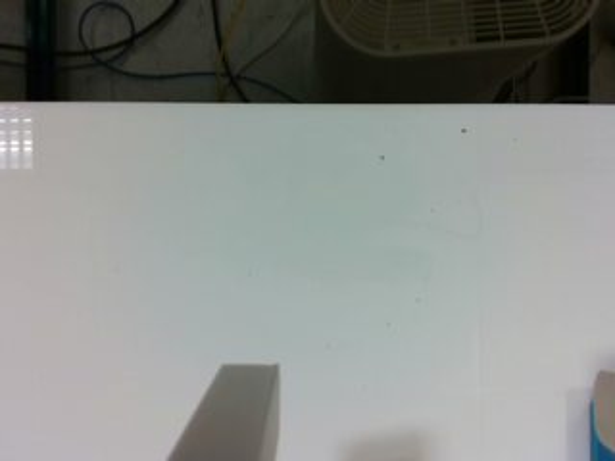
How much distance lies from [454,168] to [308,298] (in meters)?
0.11

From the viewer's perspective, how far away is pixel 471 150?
32.8 cm

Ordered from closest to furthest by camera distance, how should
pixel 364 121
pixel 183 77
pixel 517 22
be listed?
pixel 364 121
pixel 517 22
pixel 183 77

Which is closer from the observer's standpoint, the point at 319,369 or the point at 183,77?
the point at 319,369

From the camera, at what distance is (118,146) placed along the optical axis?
32.8cm

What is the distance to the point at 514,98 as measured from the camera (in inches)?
53.51

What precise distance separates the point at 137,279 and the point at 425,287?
161mm

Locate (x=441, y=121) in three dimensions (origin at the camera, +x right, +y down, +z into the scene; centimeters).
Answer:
(7.3, -6.0, 32.8)

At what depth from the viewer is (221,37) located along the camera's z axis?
4.267ft

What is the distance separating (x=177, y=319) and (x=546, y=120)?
0.23 m

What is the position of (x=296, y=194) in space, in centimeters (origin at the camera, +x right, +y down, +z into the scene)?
(-0.7, -1.9, 32.9)

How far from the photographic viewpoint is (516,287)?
329 millimetres

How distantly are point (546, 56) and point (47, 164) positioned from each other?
4.240 ft

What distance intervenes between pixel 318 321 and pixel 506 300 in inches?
4.15

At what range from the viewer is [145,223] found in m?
0.33

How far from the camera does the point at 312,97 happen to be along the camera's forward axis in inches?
51.23

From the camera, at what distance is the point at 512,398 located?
331 mm

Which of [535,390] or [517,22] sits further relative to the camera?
[517,22]

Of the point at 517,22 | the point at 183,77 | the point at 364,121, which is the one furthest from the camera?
the point at 183,77

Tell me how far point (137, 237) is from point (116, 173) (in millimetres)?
37

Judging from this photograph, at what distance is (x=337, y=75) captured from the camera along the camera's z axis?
1021 millimetres

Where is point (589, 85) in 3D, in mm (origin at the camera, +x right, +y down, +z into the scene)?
(628, -323, 1334)

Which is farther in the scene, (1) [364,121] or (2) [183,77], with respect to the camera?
(2) [183,77]
